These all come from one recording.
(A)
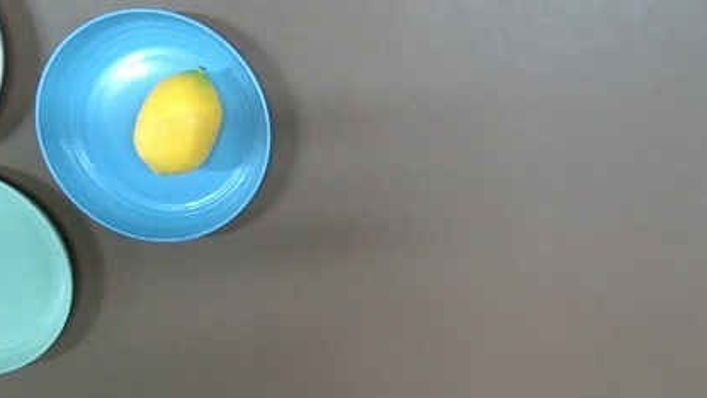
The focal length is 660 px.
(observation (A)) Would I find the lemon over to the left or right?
left
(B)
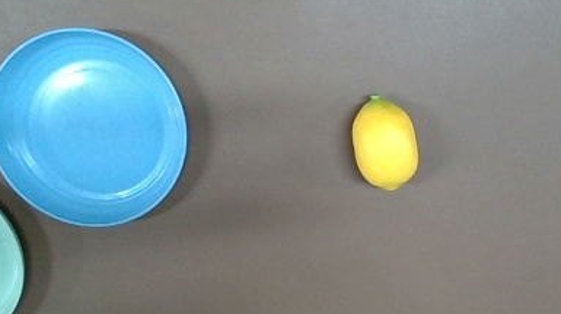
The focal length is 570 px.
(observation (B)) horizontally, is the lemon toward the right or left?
right
